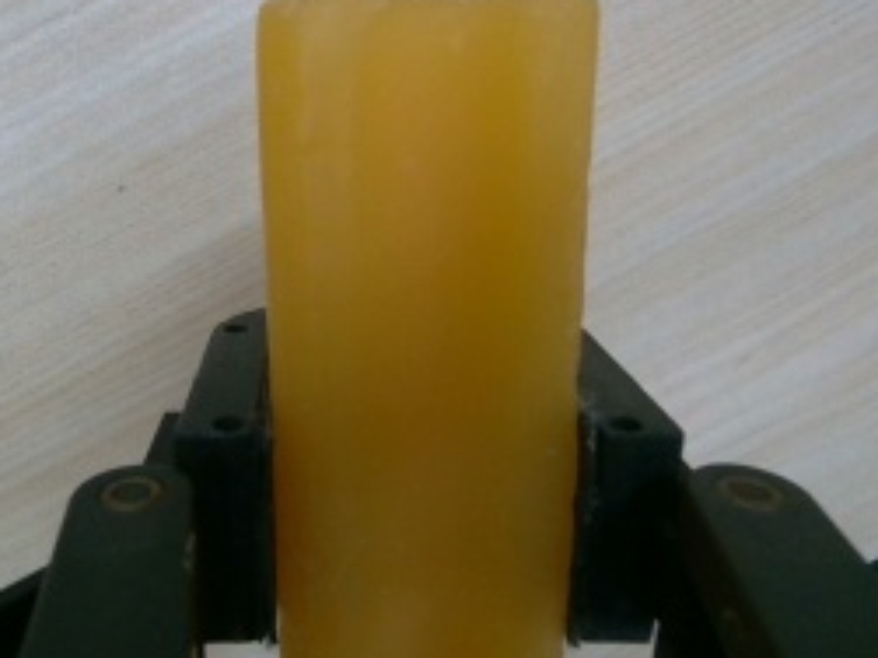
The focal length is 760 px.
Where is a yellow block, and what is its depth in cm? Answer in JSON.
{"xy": [428, 92], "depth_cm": 6.7}
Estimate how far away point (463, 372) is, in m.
0.07
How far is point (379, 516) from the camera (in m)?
0.08
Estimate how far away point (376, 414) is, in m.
0.07
